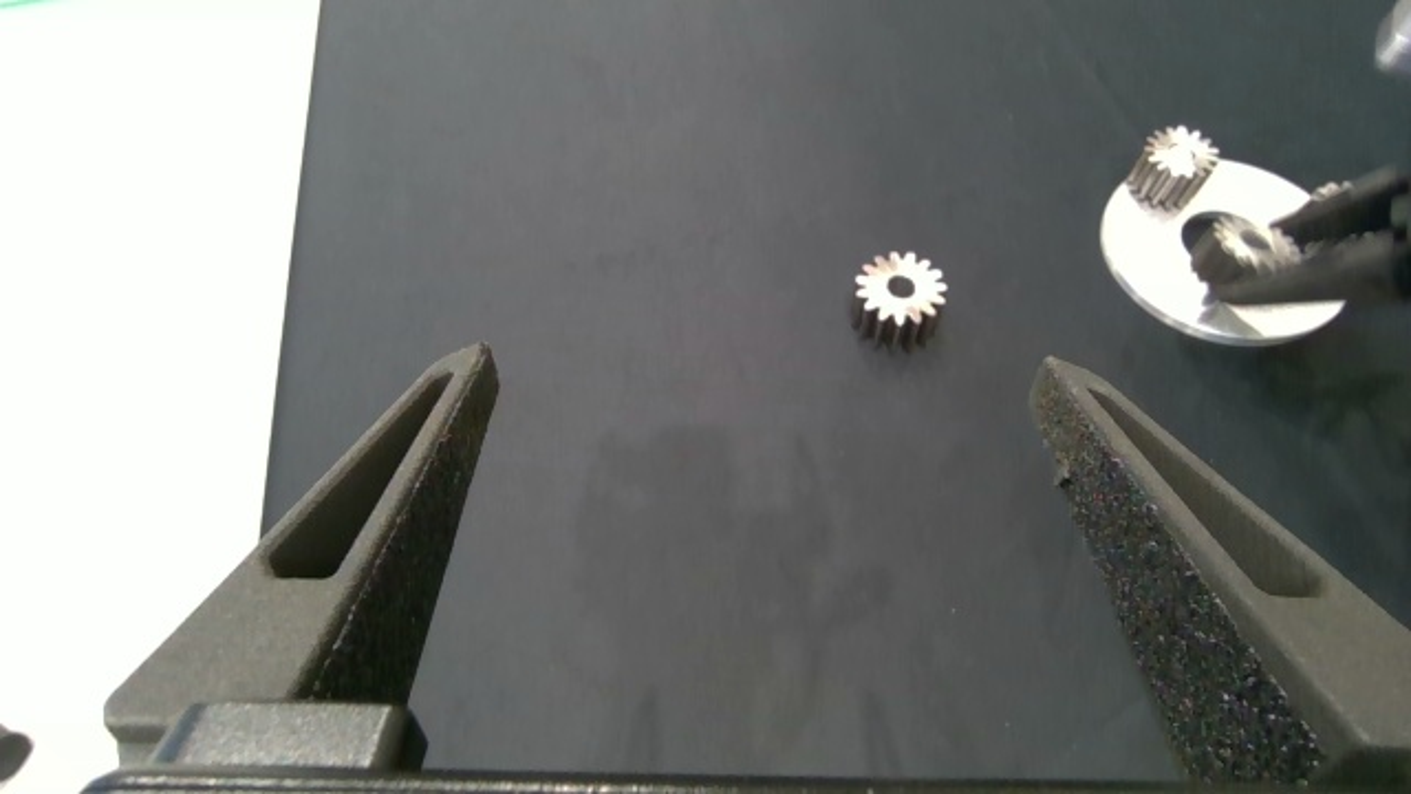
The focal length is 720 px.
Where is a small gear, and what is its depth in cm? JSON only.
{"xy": [898, 298], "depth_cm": 39.8}
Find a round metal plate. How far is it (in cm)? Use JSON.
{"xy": [1251, 195], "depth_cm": 44.7}
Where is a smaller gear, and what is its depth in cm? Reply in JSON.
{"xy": [1242, 250], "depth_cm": 35.7}
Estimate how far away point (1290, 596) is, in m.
0.081
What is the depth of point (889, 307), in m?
0.396
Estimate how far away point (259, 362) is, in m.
0.444
